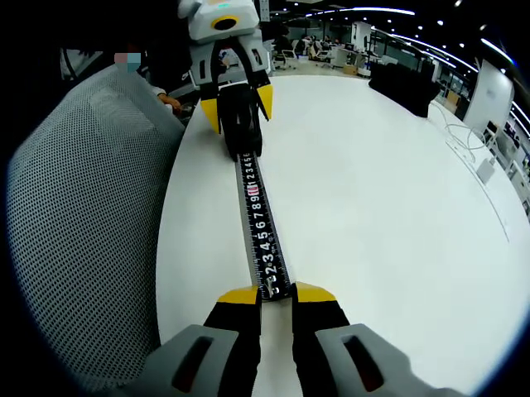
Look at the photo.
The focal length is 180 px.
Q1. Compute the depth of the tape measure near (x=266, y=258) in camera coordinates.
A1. 13.3 centimetres

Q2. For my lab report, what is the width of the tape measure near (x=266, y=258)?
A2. 2.6 centimetres

